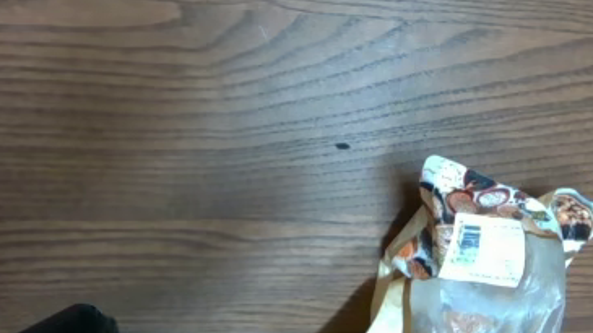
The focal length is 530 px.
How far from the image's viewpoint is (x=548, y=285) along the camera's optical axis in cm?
29.5

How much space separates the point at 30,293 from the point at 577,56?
362 mm

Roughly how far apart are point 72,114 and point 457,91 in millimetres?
225

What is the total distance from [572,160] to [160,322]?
0.280 m

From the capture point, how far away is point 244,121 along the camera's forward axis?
31.3 cm

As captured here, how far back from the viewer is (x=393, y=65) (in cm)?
31.9

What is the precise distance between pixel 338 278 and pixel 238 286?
0.060 metres

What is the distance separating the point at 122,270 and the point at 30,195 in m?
0.063

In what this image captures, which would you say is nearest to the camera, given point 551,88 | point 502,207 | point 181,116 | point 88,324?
point 88,324

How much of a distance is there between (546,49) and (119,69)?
0.264 m

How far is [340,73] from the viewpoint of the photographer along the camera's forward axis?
31.6 centimetres

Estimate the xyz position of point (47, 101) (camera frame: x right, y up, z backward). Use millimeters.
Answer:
(-132, 35, -302)

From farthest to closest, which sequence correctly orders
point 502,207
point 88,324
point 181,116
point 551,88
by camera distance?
point 551,88, point 181,116, point 502,207, point 88,324

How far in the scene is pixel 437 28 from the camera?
1.048ft

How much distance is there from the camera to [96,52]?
30.2 cm

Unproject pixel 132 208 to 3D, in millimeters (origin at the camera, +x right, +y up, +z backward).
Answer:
(-91, -23, -311)

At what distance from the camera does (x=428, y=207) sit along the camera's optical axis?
11.02 inches

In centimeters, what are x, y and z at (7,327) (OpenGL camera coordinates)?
(-15.5, -8.7, -31.0)

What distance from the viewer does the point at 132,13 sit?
302 mm

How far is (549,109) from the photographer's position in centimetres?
33.2

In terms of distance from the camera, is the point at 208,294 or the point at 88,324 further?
the point at 208,294

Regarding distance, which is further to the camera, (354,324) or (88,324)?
(354,324)

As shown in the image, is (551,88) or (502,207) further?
(551,88)
